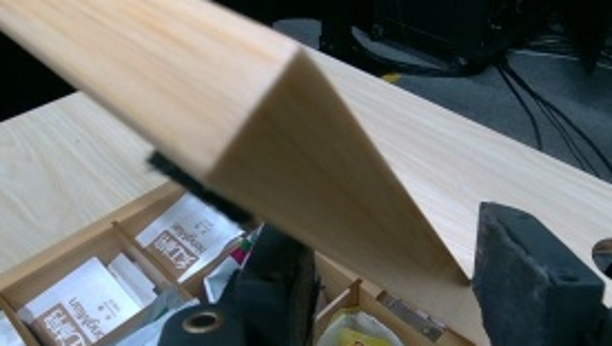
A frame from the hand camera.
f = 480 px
- Tell me how far into the scene the surface at (7,245) sits, measured from the camera.
- Judging by eye, the surface at (7,245) is 15.7 inches from the camera.
- Is the distance from the camera to the surface at (335,114) smaller than the distance from the camera to the surface at (606,87)? Write 1 for yes and 0 for no.
- 1
- The surface at (433,140) and the surface at (147,338): which of them is farther from the lens?
- Between the surface at (433,140) and the surface at (147,338), the greater distance from the camera belongs to the surface at (433,140).
- Estimate depth: the surface at (45,112).
- The depth of the surface at (45,112) is 21.5 inches.
- The surface at (568,129) — depth?
- The range from the camera to the surface at (568,129) is 59.7 inches.
